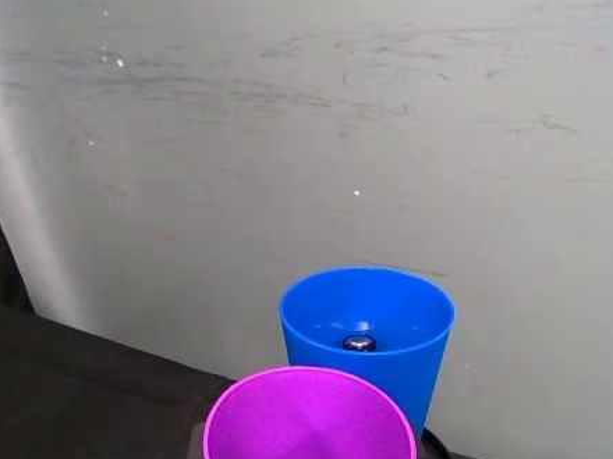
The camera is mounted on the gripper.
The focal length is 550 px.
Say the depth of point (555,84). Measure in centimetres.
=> 51.2 cm
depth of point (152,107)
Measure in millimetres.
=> 707 mm
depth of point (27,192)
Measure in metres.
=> 0.883 m
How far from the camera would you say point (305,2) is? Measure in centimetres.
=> 57.0 cm
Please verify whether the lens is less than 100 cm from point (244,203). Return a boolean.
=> True
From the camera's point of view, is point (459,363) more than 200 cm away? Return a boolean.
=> False
